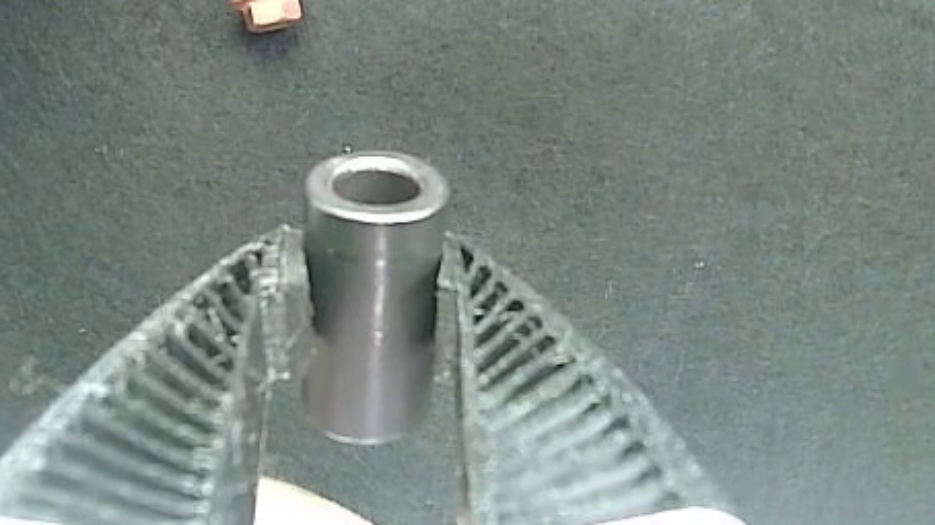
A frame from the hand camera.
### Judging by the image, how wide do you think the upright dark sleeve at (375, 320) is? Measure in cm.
~1.8 centimeters

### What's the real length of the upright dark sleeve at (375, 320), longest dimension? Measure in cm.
~4.3 centimeters

